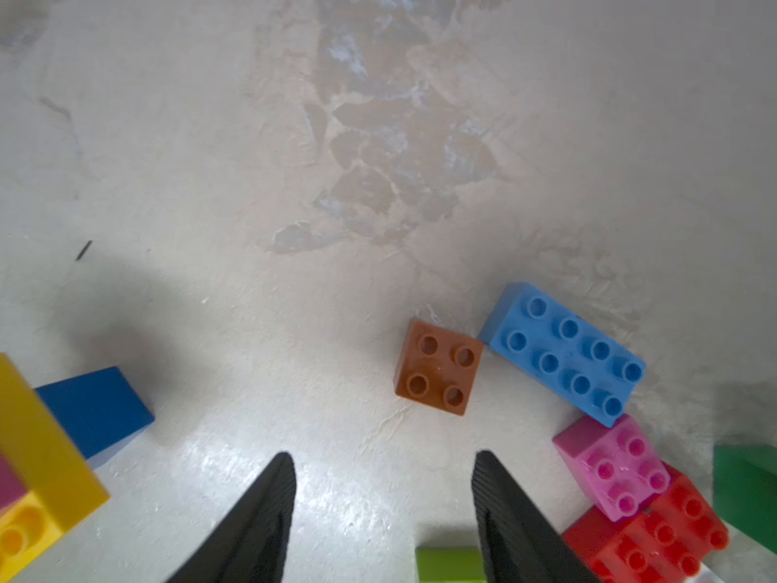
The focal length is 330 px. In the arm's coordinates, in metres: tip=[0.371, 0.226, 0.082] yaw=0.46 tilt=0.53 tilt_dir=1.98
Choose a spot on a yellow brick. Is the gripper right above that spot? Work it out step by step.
Yellow brick: pixel (34, 440)
Where the gripper would land: (381, 408)
Offset right in the image ≈ -0.120 m
Offset up in the image ≈ 0.001 m
Image right, in the arm's axes = (cos(yaw), sin(yaw)) = (cos(0.46), sin(0.46)) = (0.896, 0.444)
Image up, in the arm's axes = (-sin(yaw), cos(yaw)) = (-0.444, 0.896)
Move = offset right * image right + offset up * image up = -0.120 * (0.896, 0.444) + 0.001 * (-0.444, 0.896) = (-0.108, -0.052) m
New position = tip + move = (0.371, 0.226) + (-0.108, -0.052) = (0.263, 0.174) m
Distance to move = sqrt((-0.108)^2 + (-0.052)^2) = 0.120 m
Lined up (within 0.02 m)? 0.120 >= 0.02, so no
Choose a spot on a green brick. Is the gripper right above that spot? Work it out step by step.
Green brick: pixel (769, 488)
Where the gripper would land: (381, 408)
Offset right in the image ≈ 0.167 m
Offset up in the image ≈ -0.026 m
Image right, in the arm's axes = (cos(yaw), sin(yaw)) = (cos(0.46), sin(0.46)) = (0.896, 0.444)
Image up, in the arm's axes = (-sin(yaw), cos(yaw)) = (-0.444, 0.896)
Move = offset right * image right + offset up * image up = 0.167 * (0.896, 0.444) + (-0.026) * (-0.444, 0.896) = (0.161, 0.051) m
New position = tip + move = (0.371, 0.226) + (0.161, 0.051) = (0.532, 0.277) m
Distance to move = sqrt(0.161^2 + 0.051^2) = 0.169 m
Lined up (within 0.02 m)? 0.169 >= 0.02, so no
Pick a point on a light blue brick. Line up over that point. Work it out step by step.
Light blue brick: pixel (532, 331)
Where the gripper would land: (381, 408)
Offset right in the image ≈ 0.066 m
Offset up in the image ≈ 0.036 m
Image right, in the arm's axes = (cos(yaw), sin(yaw)) = (cos(0.46), sin(0.46)) = (0.896, 0.444)
Image up, in the arm's axes = (-sin(yaw), cos(yaw)) = (-0.444, 0.896)
Move = offset right * image right + offset up * image up = 0.066 * (0.896, 0.444) + 0.036 * (-0.444, 0.896) = (0.043, 0.062) m
New position = tip + move = (0.371, 0.226) + (0.043, 0.062) = (0.414, 0.288) m
Distance to move = sqrt(0.043^2 + 0.062^2) = 0.075 m
Lined up to begin with (within 0.02 m)? 0.075 >= 0.02, so no
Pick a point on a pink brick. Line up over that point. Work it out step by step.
Pink brick: pixel (610, 458)
Where the gripper would land: (381, 408)
Offset right in the image ≈ 0.102 m
Offset up in the image ≈ -0.016 m
Image right, in the arm's axes = (cos(yaw), sin(yaw)) = (cos(0.46), sin(0.46)) = (0.896, 0.444)
Image up, in the arm's axes = (-sin(yaw), cos(yaw)) = (-0.444, 0.896)
Move = offset right * image right + offset up * image up = 0.102 * (0.896, 0.444) + (-0.016) * (-0.444, 0.896) = (0.098, 0.031) m
New position = tip + move = (0.371, 0.226) + (0.098, 0.031) = (0.469, 0.257) m
Distance to move = sqrt(0.098^2 + 0.031^2) = 0.103 m
Lined up to begin with (within 0.02 m)? 0.103 >= 0.02, so no
